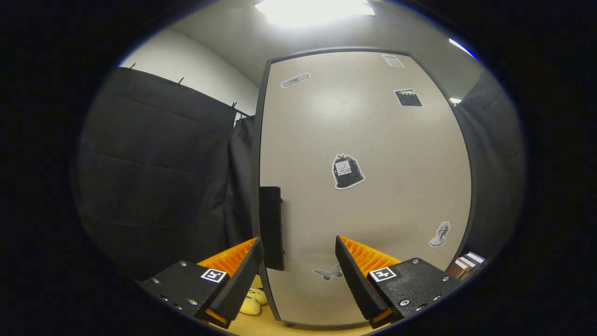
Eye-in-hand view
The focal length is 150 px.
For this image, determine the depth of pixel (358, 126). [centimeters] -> 20.2 cm
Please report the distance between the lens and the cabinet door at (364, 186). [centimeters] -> 18.8 cm
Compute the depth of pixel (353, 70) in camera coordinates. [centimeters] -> 21.6 cm
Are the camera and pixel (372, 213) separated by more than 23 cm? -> no
